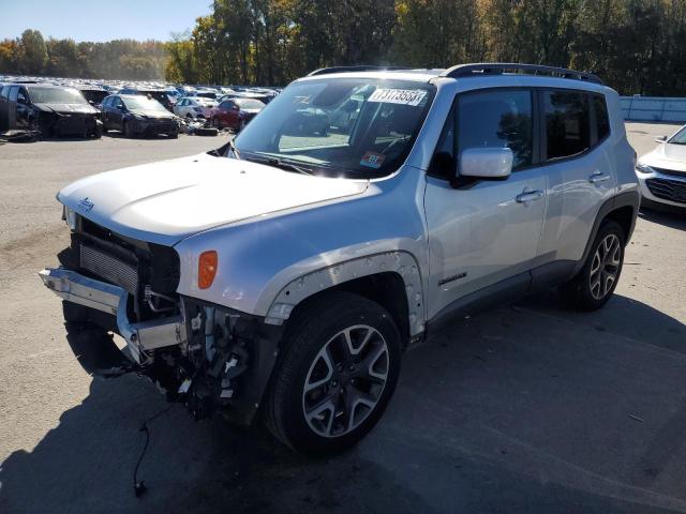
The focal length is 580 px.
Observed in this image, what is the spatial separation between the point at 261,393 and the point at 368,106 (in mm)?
1962

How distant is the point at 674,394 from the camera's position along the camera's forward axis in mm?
3826

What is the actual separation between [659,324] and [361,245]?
136 inches

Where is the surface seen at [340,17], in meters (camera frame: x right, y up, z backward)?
(-0.33, 29.76, -71.81)

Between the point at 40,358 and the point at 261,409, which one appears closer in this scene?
the point at 261,409

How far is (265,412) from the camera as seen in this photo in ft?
9.17

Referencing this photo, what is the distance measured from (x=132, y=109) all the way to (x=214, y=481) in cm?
2107

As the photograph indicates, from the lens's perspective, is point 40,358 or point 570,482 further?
point 40,358

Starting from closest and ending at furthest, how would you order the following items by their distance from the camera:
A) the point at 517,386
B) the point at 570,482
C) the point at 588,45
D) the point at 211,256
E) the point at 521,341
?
the point at 211,256
the point at 570,482
the point at 517,386
the point at 521,341
the point at 588,45

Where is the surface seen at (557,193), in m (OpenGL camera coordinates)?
(1.55, 0.46, -4.17)

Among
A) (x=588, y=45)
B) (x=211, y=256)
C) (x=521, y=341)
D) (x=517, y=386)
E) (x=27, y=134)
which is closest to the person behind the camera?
(x=211, y=256)

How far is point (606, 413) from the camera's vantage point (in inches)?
141

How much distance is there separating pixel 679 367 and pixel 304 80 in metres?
3.49

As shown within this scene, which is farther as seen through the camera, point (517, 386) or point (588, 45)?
point (588, 45)

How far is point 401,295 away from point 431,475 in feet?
3.11

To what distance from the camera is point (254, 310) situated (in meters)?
2.47

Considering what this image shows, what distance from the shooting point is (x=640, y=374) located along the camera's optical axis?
4090 mm

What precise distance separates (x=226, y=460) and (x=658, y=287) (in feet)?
16.0

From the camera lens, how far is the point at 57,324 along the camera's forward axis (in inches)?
175

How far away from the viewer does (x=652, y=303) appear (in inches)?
215

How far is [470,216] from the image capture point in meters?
3.47

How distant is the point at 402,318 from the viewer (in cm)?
325

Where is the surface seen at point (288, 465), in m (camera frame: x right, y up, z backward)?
(-0.28, -1.08, -3.00)
